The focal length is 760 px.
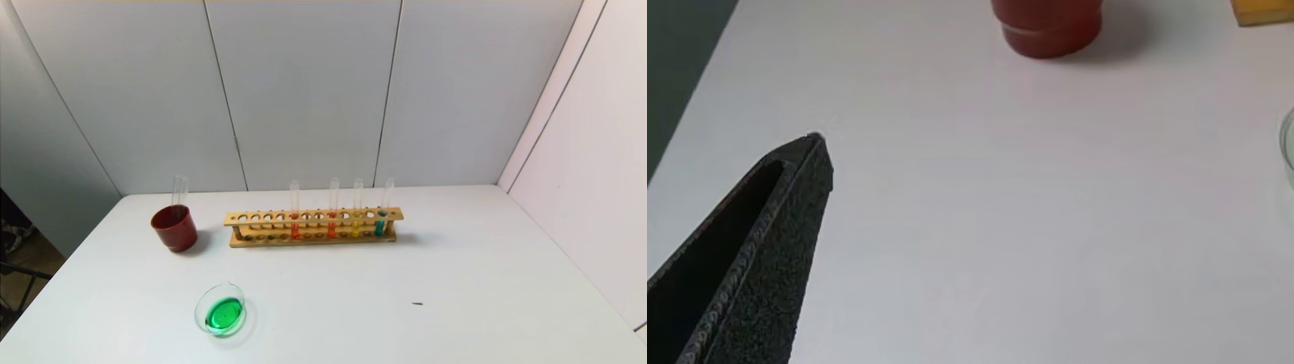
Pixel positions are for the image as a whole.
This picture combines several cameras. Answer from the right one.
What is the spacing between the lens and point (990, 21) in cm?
54.8

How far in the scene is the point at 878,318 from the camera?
392 mm

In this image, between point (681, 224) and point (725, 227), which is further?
point (681, 224)

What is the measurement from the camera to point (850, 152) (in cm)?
48.3

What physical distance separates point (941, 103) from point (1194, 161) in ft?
0.560

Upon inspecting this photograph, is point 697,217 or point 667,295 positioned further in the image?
point 697,217

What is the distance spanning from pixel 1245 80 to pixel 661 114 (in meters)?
0.707

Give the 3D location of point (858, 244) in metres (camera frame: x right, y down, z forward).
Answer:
(-0.060, 0.035, 0.430)

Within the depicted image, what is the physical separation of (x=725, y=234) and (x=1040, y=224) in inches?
12.47

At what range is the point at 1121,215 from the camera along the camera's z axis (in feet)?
1.316

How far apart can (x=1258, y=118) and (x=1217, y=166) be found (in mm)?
46

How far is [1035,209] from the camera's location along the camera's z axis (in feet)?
1.370

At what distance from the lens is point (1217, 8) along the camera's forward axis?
504 millimetres

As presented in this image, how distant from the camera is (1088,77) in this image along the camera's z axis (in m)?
0.484

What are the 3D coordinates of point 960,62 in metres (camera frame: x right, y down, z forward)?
(-0.005, -0.082, 0.521)

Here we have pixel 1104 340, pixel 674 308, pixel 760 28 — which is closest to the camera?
pixel 674 308

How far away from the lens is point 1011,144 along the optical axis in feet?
1.499

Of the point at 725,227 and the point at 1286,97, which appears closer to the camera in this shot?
the point at 725,227

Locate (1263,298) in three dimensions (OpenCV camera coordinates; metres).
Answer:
(0.141, 0.056, 0.347)

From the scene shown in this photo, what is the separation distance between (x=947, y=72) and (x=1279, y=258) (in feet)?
0.837

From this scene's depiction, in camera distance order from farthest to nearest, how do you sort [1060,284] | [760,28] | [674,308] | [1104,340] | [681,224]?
[760,28] → [681,224] → [1060,284] → [1104,340] → [674,308]

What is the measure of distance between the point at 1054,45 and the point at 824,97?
16.0 centimetres

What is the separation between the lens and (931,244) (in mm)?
417
